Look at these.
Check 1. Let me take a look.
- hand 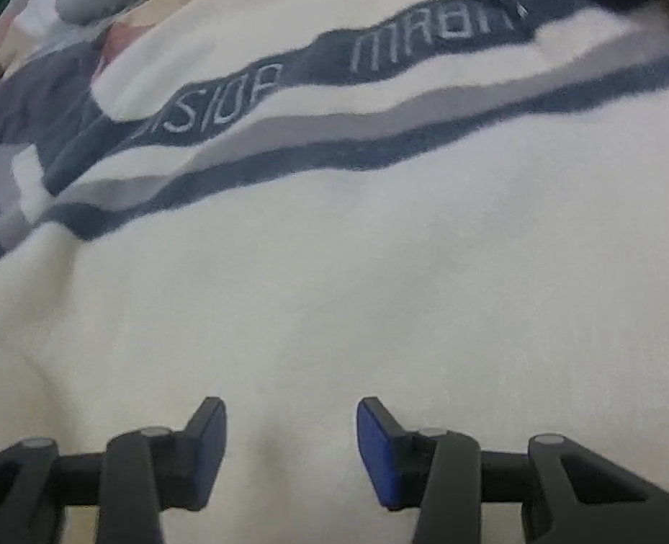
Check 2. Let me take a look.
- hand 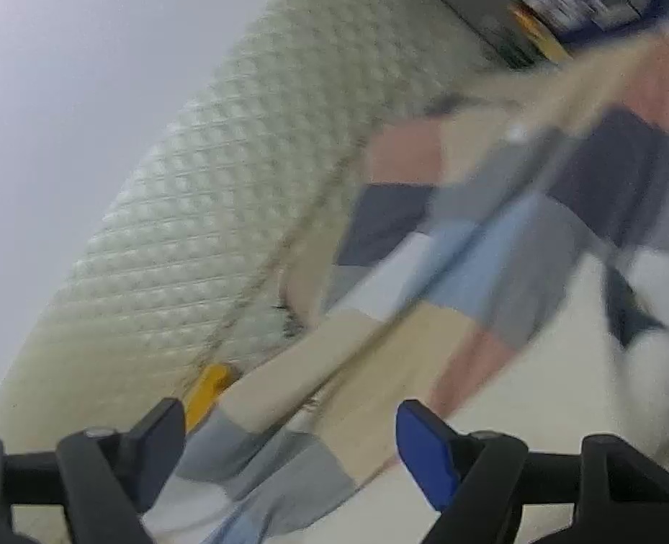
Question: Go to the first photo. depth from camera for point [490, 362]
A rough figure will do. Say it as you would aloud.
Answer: eighteen centimetres

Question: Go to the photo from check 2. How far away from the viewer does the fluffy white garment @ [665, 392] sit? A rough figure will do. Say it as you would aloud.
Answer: twenty-nine centimetres

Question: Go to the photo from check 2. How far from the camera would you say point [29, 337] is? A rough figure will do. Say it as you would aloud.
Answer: one hundred thirteen centimetres

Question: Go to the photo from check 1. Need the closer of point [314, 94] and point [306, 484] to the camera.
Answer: point [306, 484]

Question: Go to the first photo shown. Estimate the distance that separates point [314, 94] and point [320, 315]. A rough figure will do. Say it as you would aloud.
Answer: sixteen centimetres

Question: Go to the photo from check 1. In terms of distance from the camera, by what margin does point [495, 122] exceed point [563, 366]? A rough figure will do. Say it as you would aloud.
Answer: eight centimetres

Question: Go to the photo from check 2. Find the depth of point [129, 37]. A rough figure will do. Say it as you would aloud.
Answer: one hundred sixteen centimetres

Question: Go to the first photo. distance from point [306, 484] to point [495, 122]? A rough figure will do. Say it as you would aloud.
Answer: eighteen centimetres

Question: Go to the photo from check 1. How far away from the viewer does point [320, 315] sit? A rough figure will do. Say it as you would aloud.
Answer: twenty-two centimetres

